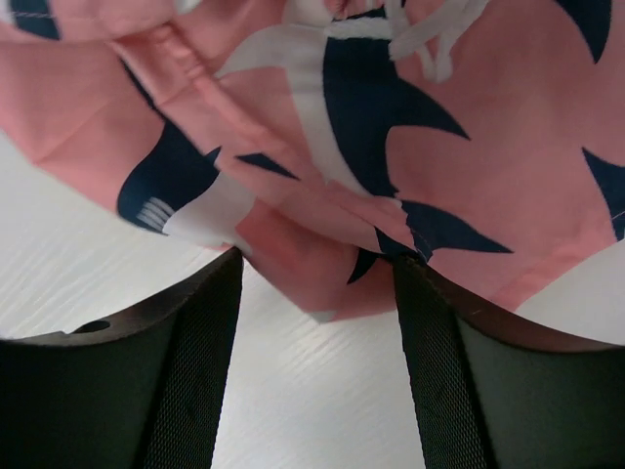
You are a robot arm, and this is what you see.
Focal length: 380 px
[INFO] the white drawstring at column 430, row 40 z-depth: 146 mm
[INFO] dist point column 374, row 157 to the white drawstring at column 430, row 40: 50 mm
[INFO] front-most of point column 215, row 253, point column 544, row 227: point column 544, row 227
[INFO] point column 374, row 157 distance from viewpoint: 154 mm
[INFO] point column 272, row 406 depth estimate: 205 mm
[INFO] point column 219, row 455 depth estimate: 215 mm
